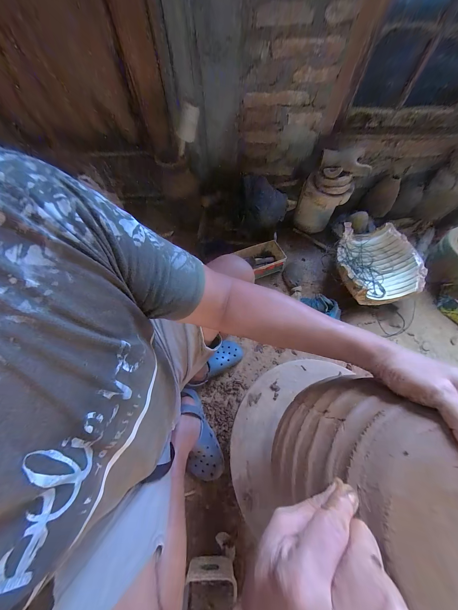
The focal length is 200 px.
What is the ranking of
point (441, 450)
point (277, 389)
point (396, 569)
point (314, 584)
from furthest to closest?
point (277, 389) → point (441, 450) → point (396, 569) → point (314, 584)

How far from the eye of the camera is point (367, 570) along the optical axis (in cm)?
13.2

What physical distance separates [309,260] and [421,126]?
0.679m

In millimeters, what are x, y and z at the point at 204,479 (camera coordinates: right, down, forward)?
(-74, 520, 604)

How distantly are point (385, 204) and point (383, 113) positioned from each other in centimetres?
35.8

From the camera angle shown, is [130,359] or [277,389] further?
[277,389]

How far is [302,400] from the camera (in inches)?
12.73

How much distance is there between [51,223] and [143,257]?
78 mm

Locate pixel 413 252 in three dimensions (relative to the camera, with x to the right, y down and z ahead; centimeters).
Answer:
(74.9, -21.4, 82.3)

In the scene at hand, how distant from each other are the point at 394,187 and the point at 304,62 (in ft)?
2.081

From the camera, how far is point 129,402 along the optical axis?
234 millimetres

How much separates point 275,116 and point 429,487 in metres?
1.085

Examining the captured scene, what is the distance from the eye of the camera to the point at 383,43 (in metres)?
0.609

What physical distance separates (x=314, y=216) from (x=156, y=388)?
100.9cm

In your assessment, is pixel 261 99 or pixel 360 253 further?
pixel 360 253

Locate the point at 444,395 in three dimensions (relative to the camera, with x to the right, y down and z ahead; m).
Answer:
(0.205, 0.087, 0.193)

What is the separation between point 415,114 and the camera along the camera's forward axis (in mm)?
815

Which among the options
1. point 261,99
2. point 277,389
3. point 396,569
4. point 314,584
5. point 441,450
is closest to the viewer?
point 314,584

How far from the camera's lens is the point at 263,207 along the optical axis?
2.922 feet

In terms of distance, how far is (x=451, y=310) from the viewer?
0.835 meters

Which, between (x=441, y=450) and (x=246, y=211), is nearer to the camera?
(x=441, y=450)

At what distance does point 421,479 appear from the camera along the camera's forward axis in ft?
0.575

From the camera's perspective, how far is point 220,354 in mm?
746
